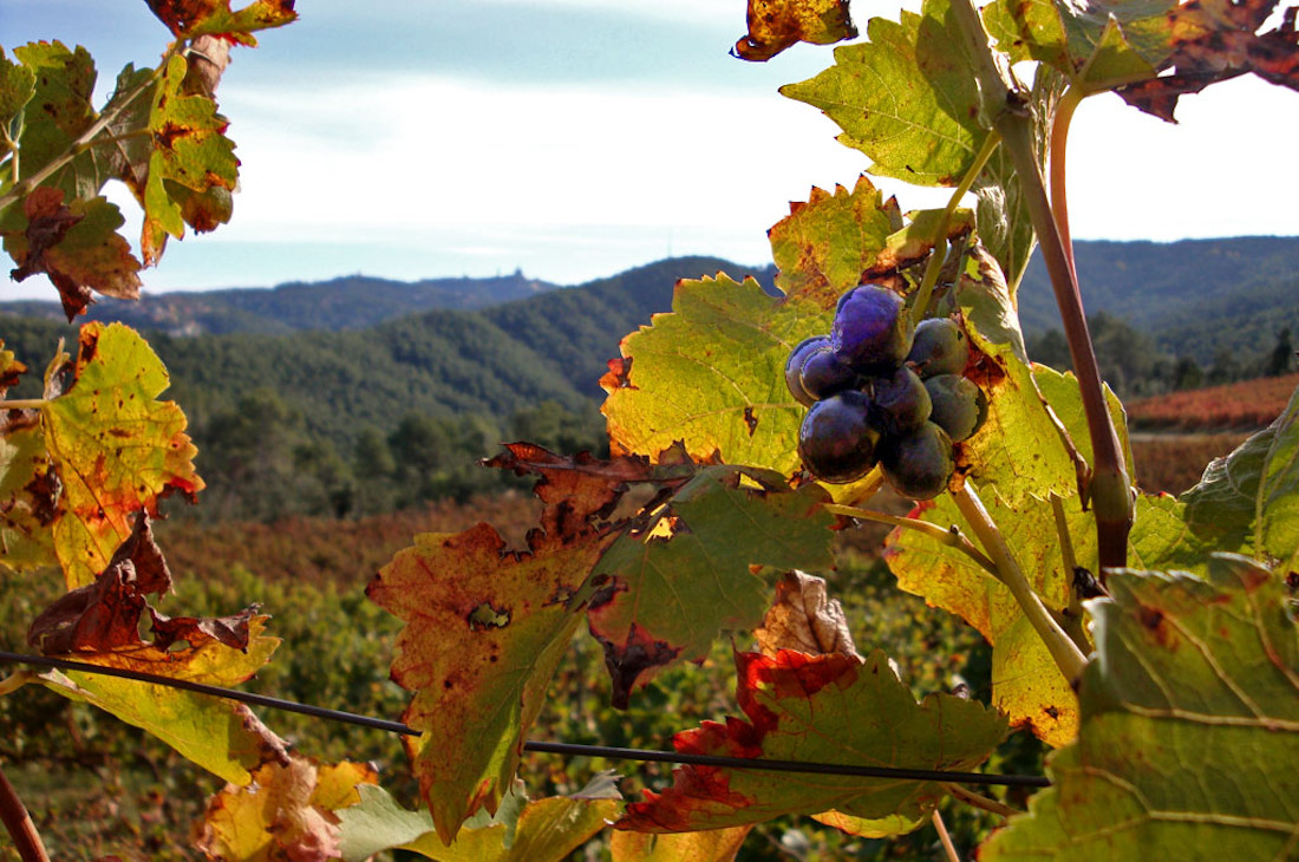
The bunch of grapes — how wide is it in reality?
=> About 1.5 inches.
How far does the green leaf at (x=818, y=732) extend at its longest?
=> About 2.9 inches.
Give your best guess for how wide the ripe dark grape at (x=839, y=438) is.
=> About 0.6 inches.
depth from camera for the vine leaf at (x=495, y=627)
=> About 10.4 inches.
